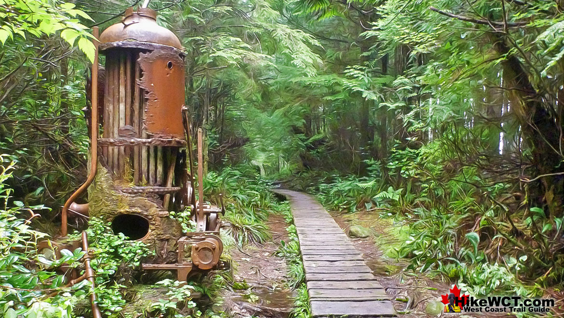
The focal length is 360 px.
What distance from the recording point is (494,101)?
233 inches

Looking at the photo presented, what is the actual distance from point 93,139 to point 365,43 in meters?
10.3

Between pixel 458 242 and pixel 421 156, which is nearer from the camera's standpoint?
pixel 458 242

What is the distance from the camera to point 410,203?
9164mm

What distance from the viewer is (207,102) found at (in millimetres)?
10172

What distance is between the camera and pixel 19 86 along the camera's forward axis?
5297mm

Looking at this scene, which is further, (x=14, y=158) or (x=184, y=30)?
(x=184, y=30)

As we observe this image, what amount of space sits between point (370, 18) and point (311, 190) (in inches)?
294

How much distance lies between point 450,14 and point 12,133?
20.4ft

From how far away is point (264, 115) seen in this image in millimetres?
15156

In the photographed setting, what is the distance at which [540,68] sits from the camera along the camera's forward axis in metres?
4.73

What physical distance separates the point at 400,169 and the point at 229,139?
233 inches

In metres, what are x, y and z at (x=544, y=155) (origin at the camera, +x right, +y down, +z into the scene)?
(3.36, -0.04, 4.61)

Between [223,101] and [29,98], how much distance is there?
618 cm

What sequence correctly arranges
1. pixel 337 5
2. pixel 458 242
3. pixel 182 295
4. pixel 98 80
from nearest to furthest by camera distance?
pixel 182 295
pixel 98 80
pixel 458 242
pixel 337 5

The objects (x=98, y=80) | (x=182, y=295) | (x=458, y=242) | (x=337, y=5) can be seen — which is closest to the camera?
(x=182, y=295)

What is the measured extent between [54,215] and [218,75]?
5.42 m

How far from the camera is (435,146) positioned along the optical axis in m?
7.04

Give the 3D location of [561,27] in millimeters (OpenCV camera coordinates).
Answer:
(2409, -1130, 3107)

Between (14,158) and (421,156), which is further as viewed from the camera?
(421,156)

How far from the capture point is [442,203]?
6.72 m

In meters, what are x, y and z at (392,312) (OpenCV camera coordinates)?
(1.19, 1.67, 3.91)

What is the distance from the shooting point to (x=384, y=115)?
1184 centimetres
